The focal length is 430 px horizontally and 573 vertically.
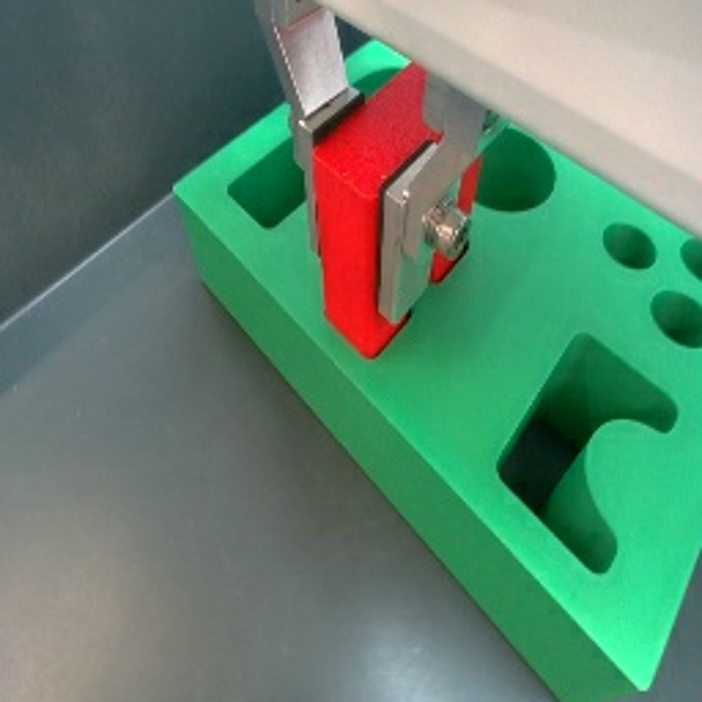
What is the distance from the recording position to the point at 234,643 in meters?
0.163

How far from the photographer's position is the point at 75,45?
0.722ft

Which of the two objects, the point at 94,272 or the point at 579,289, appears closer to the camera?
the point at 579,289

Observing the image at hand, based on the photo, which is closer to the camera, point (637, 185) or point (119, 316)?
point (637, 185)

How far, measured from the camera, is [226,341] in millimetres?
227

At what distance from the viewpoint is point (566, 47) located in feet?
0.206

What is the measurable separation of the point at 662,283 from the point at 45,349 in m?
0.296

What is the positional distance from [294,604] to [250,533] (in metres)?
0.029

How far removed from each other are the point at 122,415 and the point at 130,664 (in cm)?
8.6

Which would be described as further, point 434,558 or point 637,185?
point 434,558

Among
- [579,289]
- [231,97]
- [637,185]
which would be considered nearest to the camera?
[637,185]

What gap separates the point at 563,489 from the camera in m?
0.156

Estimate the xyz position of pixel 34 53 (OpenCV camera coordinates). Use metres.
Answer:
(-0.152, -0.110, 0.209)

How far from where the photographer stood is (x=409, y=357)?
0.527 ft

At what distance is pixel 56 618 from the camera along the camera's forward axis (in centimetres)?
16.7

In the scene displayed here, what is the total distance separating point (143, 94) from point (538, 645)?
0.286 m

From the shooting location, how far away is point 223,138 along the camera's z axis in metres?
0.300

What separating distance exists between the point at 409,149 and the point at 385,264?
0.083 feet

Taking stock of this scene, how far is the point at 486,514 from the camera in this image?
0.440 ft

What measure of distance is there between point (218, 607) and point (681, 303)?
209 mm

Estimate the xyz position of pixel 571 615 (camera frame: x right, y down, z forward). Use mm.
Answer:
(65, 57, 121)

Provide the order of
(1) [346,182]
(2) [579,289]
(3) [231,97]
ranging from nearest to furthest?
(1) [346,182], (2) [579,289], (3) [231,97]

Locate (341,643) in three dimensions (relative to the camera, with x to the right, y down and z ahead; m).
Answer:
(-0.001, 0.084, 0.162)
